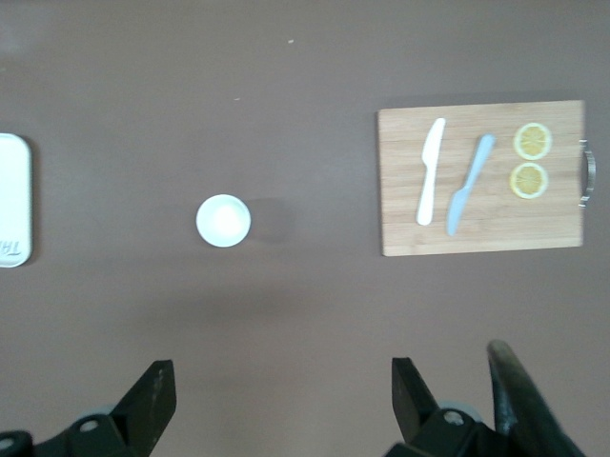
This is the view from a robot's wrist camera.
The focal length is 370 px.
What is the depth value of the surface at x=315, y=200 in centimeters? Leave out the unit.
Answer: 61.0
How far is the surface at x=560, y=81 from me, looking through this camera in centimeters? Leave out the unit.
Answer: 59.3
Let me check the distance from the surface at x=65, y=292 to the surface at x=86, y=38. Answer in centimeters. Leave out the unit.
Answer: 42.2
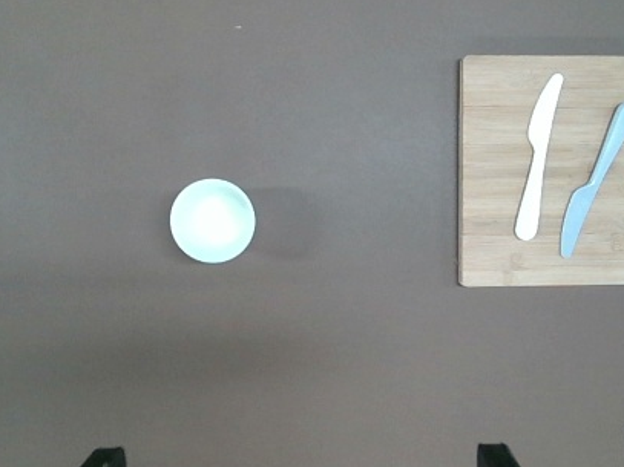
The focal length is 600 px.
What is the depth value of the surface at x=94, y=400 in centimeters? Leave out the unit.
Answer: 63.3
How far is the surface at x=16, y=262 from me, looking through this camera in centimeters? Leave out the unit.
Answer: 62.3
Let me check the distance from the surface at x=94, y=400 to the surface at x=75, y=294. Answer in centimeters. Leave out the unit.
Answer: 11.4
